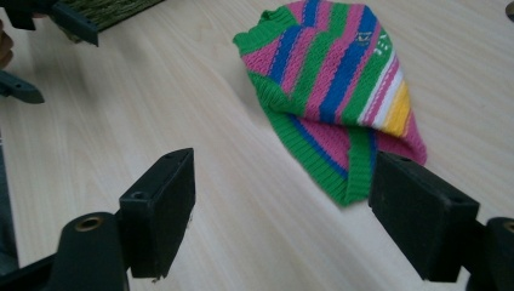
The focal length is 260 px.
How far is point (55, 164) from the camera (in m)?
0.257
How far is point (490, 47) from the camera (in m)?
0.248
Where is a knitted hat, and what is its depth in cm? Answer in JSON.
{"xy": [318, 56], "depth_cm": 22.5}
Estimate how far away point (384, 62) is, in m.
0.215
